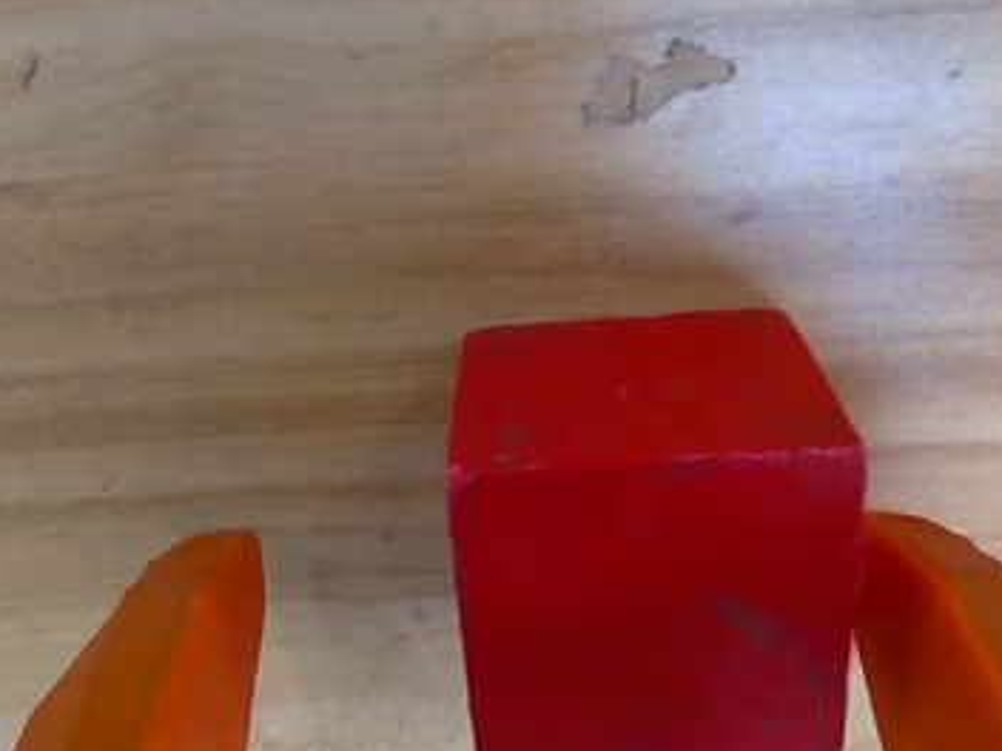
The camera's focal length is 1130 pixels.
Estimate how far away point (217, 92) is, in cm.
12.8
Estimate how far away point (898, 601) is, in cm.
12.6
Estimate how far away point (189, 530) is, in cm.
15.6
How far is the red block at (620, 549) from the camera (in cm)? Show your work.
Physical size ~ 3.8 cm
Edge pixels: (452, 559), (861, 535)
Size in the image = sqrt((861 - 452)**2 + (559 - 535)**2) = 410 px
Distance from the camera = focal length * physical size / size in the image = 1130 * 3.8 / 410 = 10.5 cm
